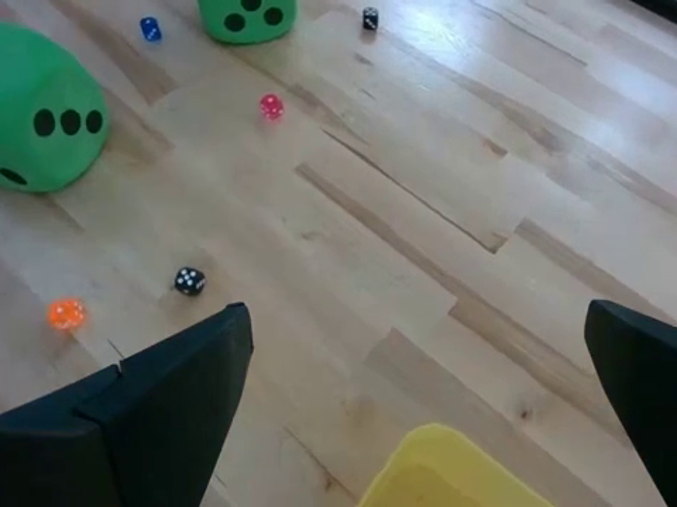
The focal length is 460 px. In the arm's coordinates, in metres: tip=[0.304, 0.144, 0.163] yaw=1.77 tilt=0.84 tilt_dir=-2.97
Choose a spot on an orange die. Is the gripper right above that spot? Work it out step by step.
Orange die: pixel (66, 314)
Spot straight below the gripper: (398, 424)
Gap right in the image ≈ -0.199 m
Gap up in the image ≈ 0.057 m
Image right, in the arm's axes = (cos(yaw), sin(yaw)) = (cos(1.77), sin(1.77)) = (-0.198, 0.980)
Image up, in the arm's axes = (-sin(yaw), cos(yaw)) = (-0.980, -0.198)
Move = gap right × image right + gap up × image up = -0.199 × (-0.198, 0.980) + 0.057 × (-0.980, -0.198) = (-0.016, -0.206) m
New position = tip + move = (0.304, 0.144) + (-0.016, -0.206) = (0.288, -0.062) m
Distance to move = √((-0.016)² + (-0.206)²) = 0.207 m
Lined up (within 0.02 m)? 0.207 ≥ 0.02, so no
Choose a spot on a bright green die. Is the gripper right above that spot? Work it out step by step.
Bright green die: pixel (21, 103)
Spot straight below the gripper: (398, 424)
Gap right in the image ≈ -0.225 m
Gap up in the image ≈ 0.166 m
Image right, in the arm's axes = (cos(yaw), sin(yaw)) = (cos(1.77), sin(1.77)) = (-0.198, 0.980)
Image up, in the arm's axes = (-sin(yaw), cos(yaw)) = (-0.980, -0.198)
Move = gap right × image right + gap up × image up = -0.225 × (-0.198, 0.980) + 0.166 × (-0.980, -0.198) = (-0.118, -0.253) m
New position = tip + move = (0.304, 0.144) + (-0.118, -0.253) = (0.186, -0.109) m
Distance to move = √((-0.118)² + (-0.253)²) = 0.279 m
Lined up (within 0.02 m)? 0.279 ≥ 0.02, so no
